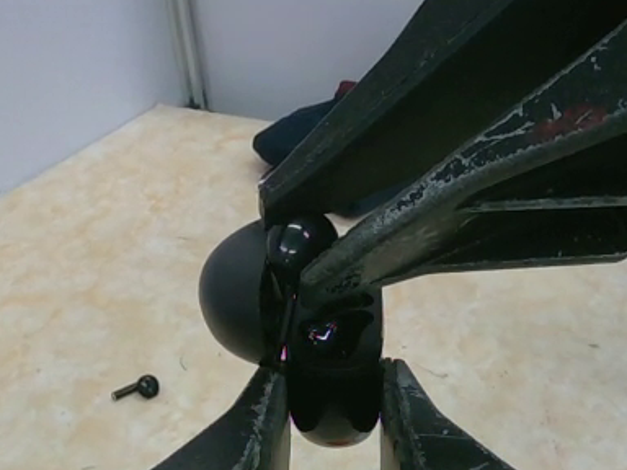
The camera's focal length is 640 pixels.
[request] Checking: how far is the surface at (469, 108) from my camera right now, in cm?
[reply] 12.5 cm.
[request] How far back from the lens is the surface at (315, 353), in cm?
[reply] 12.7 cm.
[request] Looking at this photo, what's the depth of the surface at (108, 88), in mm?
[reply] 832 mm.
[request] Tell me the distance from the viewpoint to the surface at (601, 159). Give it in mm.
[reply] 125 mm.
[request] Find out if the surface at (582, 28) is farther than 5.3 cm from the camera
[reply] Yes.
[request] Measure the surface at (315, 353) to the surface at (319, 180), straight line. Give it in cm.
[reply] 3.5 cm.
